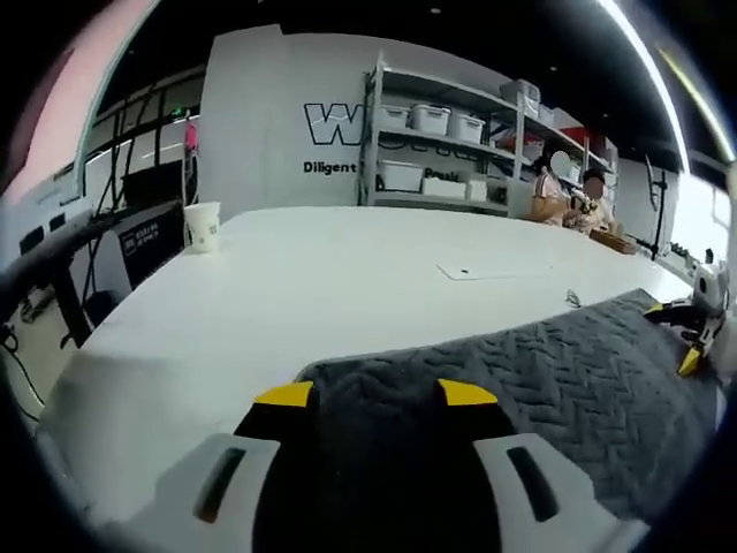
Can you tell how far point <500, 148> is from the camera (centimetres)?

222.0 cm

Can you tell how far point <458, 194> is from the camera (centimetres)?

225.8 cm

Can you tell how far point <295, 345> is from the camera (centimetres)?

17.7 cm

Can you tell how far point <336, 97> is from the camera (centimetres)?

197.0 cm

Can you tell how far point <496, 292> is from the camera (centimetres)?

28.0 cm

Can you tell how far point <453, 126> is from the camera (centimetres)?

182.6 cm

